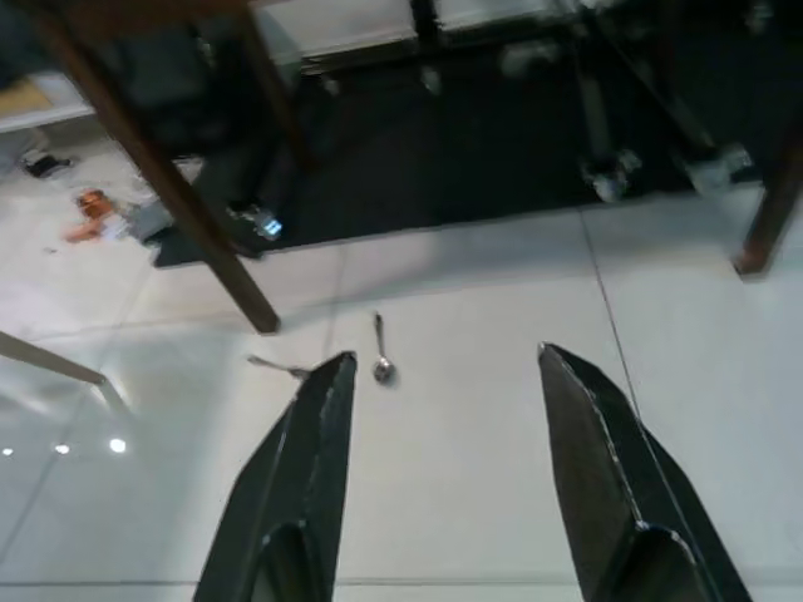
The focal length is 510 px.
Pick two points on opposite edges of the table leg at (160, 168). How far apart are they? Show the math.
True size ≈ 4.6 cm
Edge pixels: (146, 178), (171, 161)
Size in pixels = √((171 − 146)² + (178 − 161)²) = 30 px
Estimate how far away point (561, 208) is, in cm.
108.4
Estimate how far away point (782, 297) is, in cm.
85.4
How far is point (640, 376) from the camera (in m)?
0.816
